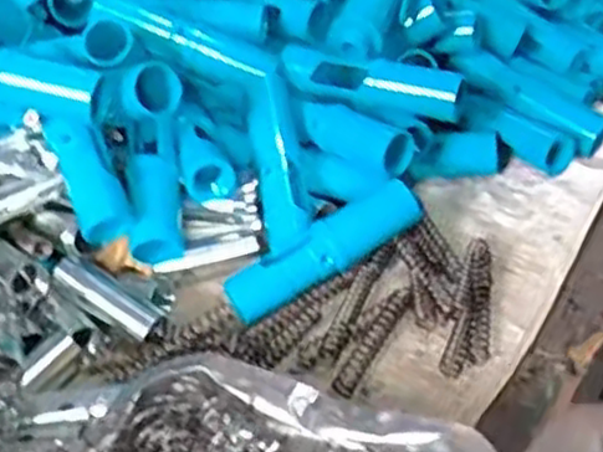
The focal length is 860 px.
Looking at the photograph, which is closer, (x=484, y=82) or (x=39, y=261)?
(x=39, y=261)

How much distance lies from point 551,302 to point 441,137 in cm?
15.3

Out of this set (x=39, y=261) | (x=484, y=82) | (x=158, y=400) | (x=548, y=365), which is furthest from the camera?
(x=484, y=82)

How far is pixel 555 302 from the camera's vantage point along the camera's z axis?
471 millimetres

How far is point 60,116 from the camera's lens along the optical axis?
48.0cm

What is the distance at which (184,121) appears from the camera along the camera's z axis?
555 millimetres

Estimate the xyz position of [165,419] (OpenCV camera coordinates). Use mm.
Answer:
(-62, 88, 392)

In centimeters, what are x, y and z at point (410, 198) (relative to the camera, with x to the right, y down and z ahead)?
(6.3, -1.6, 49.9)

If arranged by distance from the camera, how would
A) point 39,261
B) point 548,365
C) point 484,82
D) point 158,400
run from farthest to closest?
point 484,82 → point 39,261 → point 548,365 → point 158,400

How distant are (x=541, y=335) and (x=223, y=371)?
0.169 metres

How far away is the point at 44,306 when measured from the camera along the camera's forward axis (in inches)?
19.33

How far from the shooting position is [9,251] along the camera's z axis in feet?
1.665

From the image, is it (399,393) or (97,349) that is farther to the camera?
(97,349)

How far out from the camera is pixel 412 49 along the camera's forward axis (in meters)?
0.569

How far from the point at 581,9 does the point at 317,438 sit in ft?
1.401

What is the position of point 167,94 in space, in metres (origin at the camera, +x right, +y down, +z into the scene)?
(-0.076, -0.074, 0.496)

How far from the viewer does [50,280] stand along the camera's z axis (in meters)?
0.492

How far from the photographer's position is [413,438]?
0.371 meters

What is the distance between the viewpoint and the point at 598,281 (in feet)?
1.576

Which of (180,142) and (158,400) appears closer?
(158,400)

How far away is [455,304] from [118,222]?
19.0cm

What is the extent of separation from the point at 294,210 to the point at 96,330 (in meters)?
0.136
